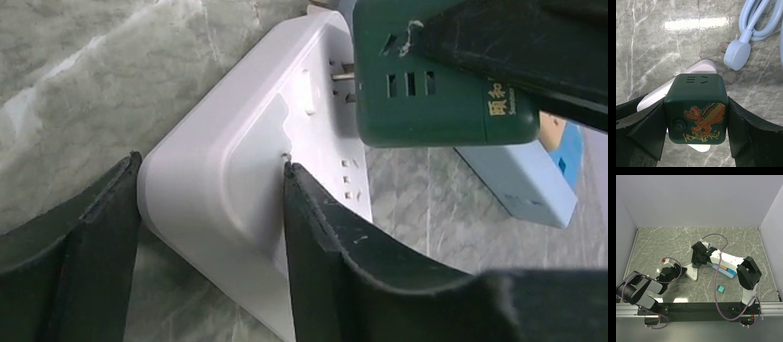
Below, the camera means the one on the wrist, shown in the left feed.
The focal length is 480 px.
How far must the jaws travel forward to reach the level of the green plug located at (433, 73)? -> 0.031 m
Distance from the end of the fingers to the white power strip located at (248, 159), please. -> 0.016 m
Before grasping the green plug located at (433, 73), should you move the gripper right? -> yes
